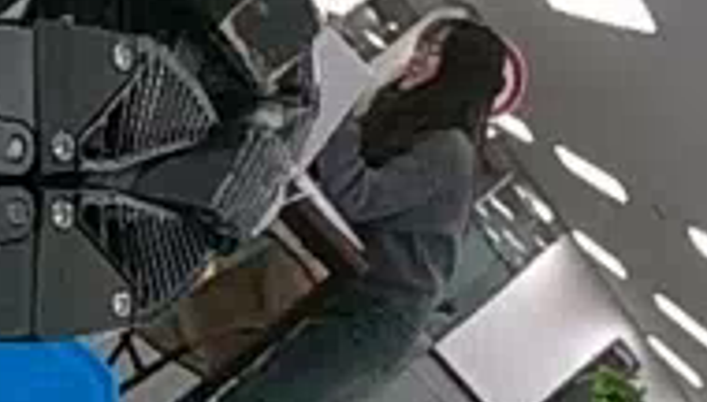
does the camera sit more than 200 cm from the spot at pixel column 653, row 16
Yes
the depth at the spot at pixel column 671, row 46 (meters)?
About 3.95 m
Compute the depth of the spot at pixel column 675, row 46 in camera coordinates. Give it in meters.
About 3.92 m
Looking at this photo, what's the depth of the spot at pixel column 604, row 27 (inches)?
About 178 in
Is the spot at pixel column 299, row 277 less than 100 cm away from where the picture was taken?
No
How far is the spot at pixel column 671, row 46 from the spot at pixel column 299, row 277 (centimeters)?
About 266 cm
